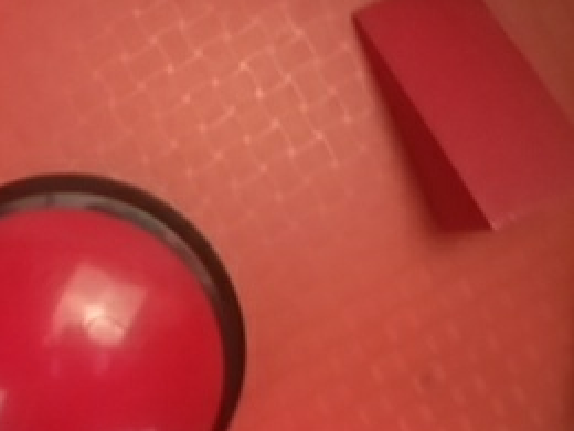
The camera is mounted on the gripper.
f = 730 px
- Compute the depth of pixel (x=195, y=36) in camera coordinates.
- I'd estimate 18.4 centimeters.
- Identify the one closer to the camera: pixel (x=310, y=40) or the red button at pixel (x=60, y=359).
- The nearer one is the red button at pixel (x=60, y=359).
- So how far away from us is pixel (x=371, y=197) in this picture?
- Maybe 19.2 centimeters.
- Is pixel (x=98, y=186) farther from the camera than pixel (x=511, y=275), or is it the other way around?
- Pixel (x=511, y=275).
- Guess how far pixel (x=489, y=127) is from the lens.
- It's about 18.0 centimeters away.
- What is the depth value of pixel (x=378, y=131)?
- The camera is 19.3 centimeters from pixel (x=378, y=131).
